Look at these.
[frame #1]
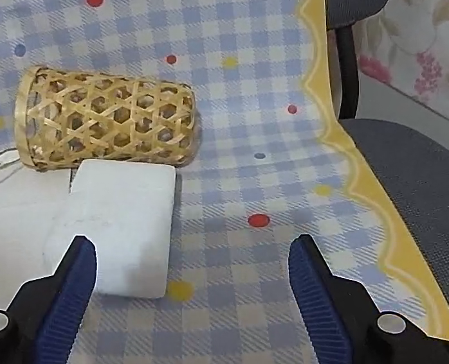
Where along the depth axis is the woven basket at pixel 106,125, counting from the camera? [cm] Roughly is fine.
It's 28cm away.
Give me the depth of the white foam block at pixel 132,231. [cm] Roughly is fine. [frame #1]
22cm from the camera.
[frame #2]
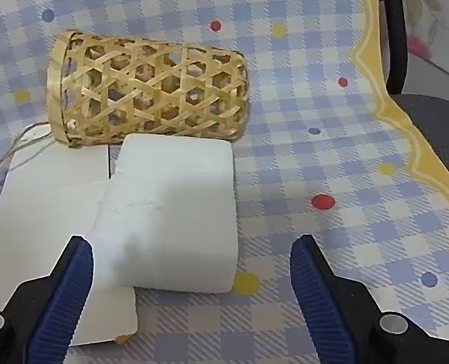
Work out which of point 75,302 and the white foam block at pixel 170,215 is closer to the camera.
Point 75,302, I think.
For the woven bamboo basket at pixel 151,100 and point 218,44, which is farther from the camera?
Point 218,44, I'd say.
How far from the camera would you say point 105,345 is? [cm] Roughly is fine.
Somewhere near 17cm.
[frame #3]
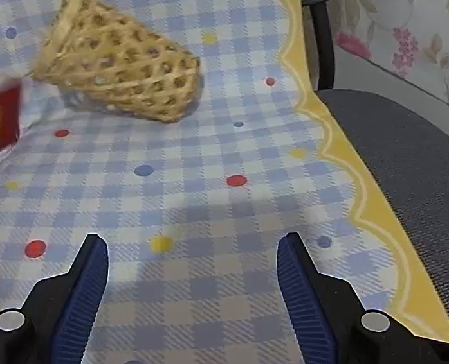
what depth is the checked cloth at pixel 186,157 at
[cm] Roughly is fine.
Close to 32cm.
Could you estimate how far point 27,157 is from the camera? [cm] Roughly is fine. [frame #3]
32cm from the camera.
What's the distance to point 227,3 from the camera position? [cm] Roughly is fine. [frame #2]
Estimated at 31cm.
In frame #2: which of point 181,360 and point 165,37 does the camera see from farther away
It would be point 165,37.
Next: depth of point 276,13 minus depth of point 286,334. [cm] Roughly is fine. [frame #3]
The gap is 18cm.
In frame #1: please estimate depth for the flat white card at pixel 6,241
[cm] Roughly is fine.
That's 25cm.
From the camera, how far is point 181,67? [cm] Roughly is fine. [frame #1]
Roughly 36cm from the viewpoint.
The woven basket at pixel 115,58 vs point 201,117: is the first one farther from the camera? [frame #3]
nope
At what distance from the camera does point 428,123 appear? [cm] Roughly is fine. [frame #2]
30cm or so.
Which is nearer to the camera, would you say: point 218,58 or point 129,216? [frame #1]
Point 129,216.
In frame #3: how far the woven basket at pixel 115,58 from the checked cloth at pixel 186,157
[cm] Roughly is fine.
It comes to 10cm.
